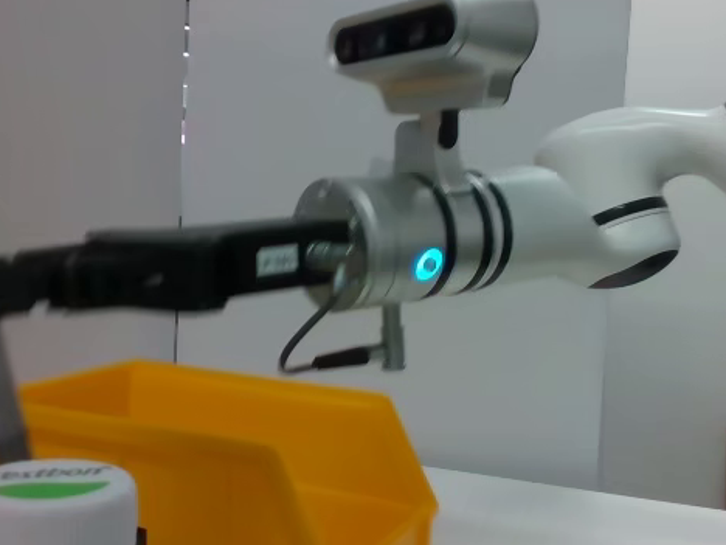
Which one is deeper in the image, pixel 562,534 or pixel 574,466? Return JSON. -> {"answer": "pixel 574,466"}
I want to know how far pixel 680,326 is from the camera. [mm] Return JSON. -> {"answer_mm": 2757}
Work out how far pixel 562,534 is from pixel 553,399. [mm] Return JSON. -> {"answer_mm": 180}
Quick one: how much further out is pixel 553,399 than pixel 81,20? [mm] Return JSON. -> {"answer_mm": 118}
